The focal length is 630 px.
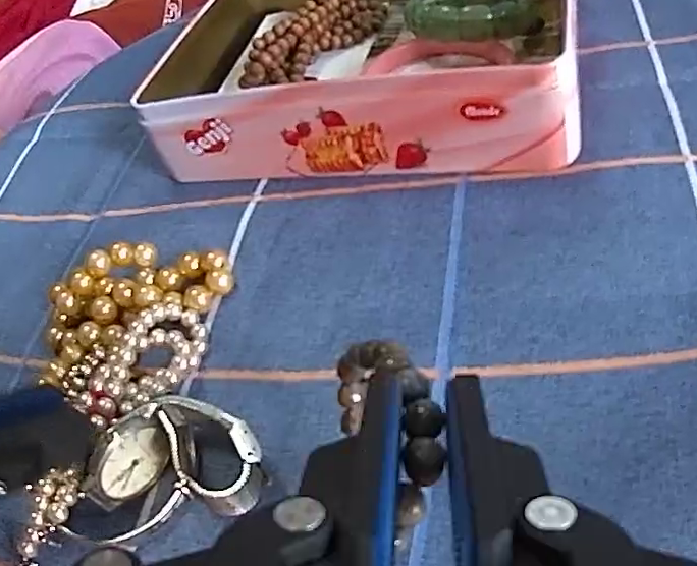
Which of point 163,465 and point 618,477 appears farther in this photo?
point 163,465

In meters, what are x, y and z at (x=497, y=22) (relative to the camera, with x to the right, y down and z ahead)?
(0.070, -0.124, 0.274)

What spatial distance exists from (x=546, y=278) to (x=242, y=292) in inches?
4.47

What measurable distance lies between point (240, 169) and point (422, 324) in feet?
0.404

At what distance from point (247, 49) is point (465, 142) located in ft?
0.592

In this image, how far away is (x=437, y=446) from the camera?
11.1 cm

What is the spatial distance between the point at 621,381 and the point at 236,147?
18.6 cm

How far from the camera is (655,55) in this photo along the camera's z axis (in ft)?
0.843

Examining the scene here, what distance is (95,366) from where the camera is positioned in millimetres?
209

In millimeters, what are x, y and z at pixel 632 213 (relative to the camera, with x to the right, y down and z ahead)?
(101, -24, 206)

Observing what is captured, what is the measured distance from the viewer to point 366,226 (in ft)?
0.792

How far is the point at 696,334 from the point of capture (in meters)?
0.168

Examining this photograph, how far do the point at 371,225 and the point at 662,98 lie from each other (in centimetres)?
13.9

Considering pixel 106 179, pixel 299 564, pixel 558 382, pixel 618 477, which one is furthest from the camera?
pixel 106 179

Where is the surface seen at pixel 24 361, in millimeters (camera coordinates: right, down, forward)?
(-144, 37, 249)

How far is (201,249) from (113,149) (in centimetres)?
12.2

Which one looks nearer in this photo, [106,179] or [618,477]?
[618,477]

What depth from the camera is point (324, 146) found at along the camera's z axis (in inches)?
10.07

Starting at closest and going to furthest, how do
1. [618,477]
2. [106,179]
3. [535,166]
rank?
[618,477], [535,166], [106,179]

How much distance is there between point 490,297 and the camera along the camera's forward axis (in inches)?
8.00

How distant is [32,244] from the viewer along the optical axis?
301 millimetres

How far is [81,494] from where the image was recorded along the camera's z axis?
0.624 ft

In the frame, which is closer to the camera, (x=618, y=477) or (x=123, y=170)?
(x=618, y=477)
